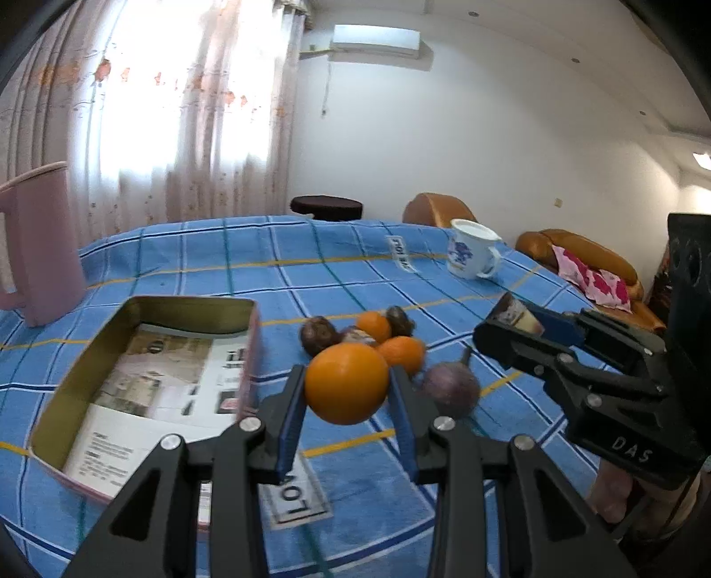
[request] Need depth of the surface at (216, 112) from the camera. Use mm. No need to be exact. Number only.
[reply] 1121
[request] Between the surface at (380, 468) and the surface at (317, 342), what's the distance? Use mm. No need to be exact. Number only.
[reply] 124
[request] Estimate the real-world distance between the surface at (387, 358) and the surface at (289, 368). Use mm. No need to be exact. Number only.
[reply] 87
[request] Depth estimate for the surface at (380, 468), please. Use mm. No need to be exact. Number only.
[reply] 156
